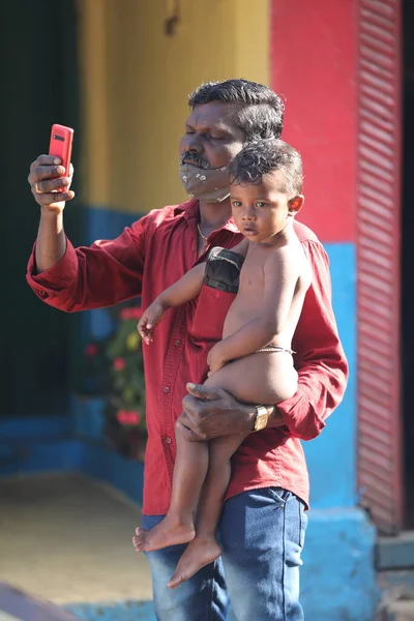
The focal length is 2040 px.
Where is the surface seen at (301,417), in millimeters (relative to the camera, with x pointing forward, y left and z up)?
(4888, -227, -257)

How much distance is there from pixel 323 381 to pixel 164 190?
4.90m

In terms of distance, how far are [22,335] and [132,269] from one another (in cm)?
597

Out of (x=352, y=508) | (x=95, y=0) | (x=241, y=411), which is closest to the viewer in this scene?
(x=241, y=411)

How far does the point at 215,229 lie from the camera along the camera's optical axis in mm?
5319

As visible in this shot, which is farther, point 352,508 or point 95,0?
point 95,0

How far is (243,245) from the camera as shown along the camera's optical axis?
502 centimetres

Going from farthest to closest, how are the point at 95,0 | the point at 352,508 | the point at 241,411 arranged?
the point at 95,0 → the point at 352,508 → the point at 241,411

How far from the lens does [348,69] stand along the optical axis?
818 cm

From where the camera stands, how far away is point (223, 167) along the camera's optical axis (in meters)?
5.10

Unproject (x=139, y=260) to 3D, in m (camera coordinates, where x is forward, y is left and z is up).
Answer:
(5.73, 0.19, 0.14)

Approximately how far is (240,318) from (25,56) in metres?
6.69

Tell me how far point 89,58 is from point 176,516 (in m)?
6.77

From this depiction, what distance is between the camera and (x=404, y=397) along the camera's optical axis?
11.5 m

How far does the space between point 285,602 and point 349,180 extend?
352 cm

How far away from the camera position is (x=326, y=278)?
5197 mm

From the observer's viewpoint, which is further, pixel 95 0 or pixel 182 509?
pixel 95 0

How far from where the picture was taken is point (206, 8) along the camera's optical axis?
875cm

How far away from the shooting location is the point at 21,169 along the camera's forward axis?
37.2 feet

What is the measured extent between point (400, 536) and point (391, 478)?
28cm

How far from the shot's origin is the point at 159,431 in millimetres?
5249

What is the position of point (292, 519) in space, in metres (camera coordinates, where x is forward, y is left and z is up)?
(5.05, -0.21, -0.52)
